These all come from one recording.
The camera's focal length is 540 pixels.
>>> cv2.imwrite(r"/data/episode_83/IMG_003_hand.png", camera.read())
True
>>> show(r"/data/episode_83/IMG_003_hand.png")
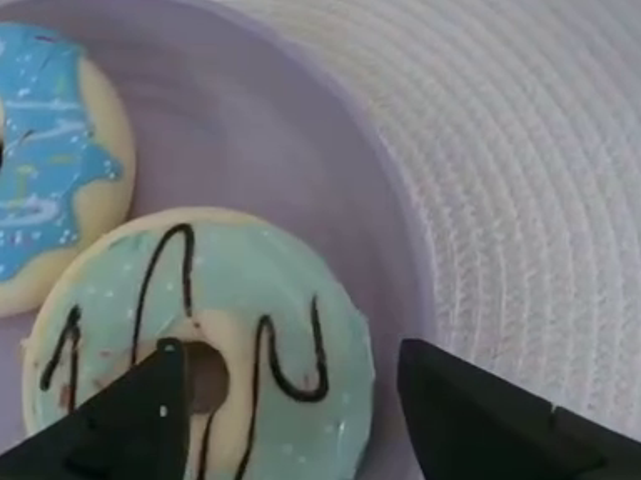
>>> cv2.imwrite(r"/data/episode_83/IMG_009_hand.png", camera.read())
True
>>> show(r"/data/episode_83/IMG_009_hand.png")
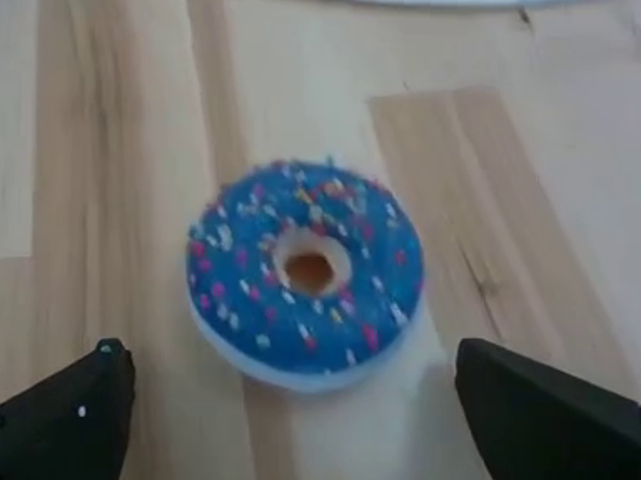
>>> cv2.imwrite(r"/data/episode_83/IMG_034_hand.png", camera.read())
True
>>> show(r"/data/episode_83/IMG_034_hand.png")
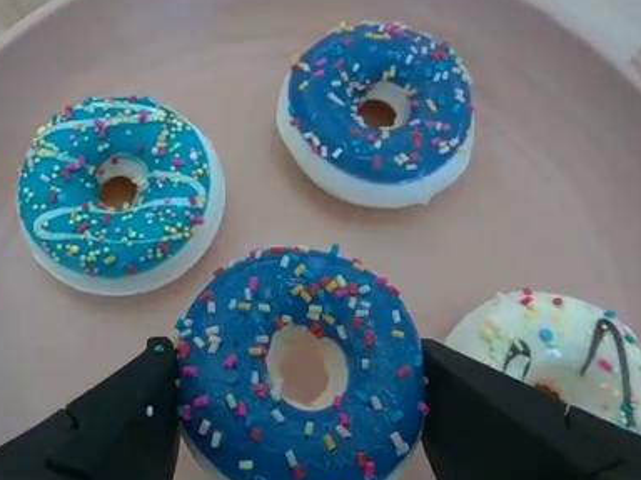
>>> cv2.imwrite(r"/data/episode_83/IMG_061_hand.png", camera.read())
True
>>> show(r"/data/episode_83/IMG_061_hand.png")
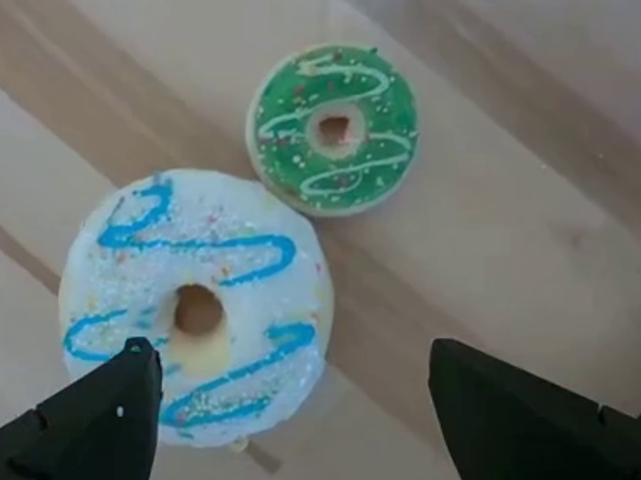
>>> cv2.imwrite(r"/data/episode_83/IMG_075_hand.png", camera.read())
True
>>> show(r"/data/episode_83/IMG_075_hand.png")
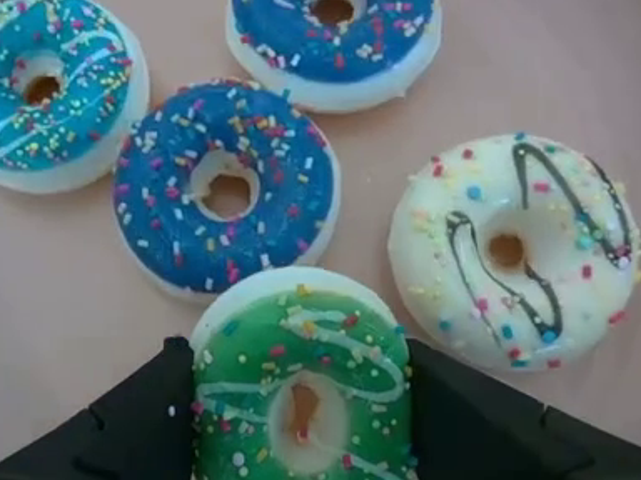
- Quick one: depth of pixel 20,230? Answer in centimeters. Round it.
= 12
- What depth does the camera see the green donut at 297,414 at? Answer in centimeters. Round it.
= 9
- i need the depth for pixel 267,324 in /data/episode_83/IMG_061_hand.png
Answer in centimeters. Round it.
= 14
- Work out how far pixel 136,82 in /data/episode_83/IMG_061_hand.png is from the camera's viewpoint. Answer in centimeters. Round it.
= 16
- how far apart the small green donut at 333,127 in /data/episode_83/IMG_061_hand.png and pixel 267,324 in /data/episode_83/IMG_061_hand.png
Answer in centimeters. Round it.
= 6
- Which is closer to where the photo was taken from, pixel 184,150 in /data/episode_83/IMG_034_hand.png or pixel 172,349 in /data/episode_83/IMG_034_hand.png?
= pixel 172,349 in /data/episode_83/IMG_034_hand.png
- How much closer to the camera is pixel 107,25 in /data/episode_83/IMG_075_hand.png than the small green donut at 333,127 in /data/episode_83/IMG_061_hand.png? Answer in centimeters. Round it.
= 4
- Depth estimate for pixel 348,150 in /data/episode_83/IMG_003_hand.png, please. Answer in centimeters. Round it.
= 13
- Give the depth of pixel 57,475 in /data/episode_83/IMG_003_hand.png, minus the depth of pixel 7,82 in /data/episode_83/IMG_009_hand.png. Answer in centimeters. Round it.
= -8
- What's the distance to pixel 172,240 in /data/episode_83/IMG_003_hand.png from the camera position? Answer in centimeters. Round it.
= 11
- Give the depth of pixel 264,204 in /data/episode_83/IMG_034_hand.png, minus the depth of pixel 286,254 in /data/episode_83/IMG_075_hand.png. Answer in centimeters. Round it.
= 3
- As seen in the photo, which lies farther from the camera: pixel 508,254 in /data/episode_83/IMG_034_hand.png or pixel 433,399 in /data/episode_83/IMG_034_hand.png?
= pixel 508,254 in /data/episode_83/IMG_034_hand.png
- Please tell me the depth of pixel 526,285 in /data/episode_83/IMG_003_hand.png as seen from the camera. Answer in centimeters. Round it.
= 14
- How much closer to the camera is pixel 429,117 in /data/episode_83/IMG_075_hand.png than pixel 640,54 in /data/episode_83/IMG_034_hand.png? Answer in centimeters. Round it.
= 4
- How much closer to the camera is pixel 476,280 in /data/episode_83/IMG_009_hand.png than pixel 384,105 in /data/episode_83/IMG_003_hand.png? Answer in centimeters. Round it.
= 3
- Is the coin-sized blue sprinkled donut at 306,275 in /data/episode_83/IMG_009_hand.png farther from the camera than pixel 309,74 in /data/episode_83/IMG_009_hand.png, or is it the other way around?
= pixel 309,74 in /data/episode_83/IMG_009_hand.png
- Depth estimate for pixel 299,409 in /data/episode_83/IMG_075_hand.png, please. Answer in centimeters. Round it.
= 9
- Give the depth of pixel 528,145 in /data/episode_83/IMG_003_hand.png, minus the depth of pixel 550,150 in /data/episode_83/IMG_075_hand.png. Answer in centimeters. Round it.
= 4
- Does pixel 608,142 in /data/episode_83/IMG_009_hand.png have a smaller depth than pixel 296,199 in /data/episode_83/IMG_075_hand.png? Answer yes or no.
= No
